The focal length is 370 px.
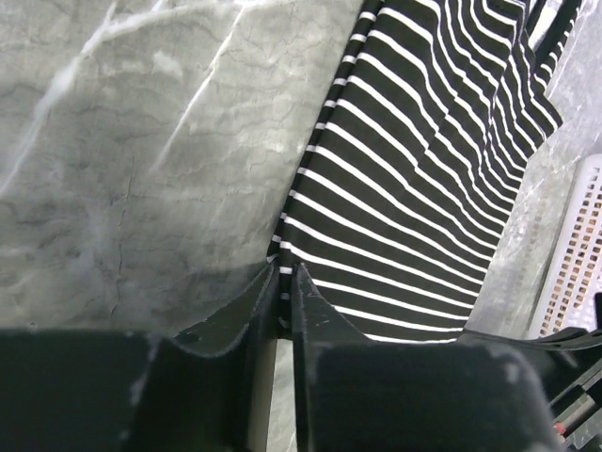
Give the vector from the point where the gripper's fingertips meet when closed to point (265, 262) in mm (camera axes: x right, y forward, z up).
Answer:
(-8, 0, 4)

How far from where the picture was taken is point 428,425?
1.15 inches

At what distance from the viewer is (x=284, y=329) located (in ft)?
0.540

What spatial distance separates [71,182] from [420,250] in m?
0.182

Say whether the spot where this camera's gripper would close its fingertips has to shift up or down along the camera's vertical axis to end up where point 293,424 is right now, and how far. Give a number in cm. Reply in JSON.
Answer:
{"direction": "down", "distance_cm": 8.5}

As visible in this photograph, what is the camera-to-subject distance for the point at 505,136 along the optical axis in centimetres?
26.3

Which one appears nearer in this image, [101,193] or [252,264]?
[101,193]

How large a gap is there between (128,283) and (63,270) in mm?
19

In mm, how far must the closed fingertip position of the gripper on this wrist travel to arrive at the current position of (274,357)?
40

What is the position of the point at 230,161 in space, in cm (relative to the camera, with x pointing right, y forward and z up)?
(-2.3, 12.6, 2.3)

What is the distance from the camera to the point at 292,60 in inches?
5.20

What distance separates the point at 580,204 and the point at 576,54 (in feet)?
0.652

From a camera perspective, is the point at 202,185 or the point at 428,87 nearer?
the point at 202,185

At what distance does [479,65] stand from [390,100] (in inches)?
3.39

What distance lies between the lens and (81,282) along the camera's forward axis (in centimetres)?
10.4

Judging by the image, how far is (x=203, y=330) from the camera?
8.0cm

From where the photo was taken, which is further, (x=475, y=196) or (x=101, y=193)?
(x=475, y=196)

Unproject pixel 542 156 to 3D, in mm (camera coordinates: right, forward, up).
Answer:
(238, 357, 70)

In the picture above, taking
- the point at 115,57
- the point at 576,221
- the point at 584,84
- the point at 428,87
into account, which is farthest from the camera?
the point at 576,221

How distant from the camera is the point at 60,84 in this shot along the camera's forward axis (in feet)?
0.289

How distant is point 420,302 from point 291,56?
0.166 m

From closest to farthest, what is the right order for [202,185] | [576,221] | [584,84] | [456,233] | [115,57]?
[115,57] < [202,185] < [456,233] < [584,84] < [576,221]

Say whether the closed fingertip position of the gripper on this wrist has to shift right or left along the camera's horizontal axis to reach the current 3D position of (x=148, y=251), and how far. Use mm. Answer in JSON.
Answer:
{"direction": "left", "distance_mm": 41}

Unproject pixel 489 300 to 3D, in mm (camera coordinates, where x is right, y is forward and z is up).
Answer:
(189, 364, -72)

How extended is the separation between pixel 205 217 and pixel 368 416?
10.4 centimetres

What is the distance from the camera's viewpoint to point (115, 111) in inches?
3.85

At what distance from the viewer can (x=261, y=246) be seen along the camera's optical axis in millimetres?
146
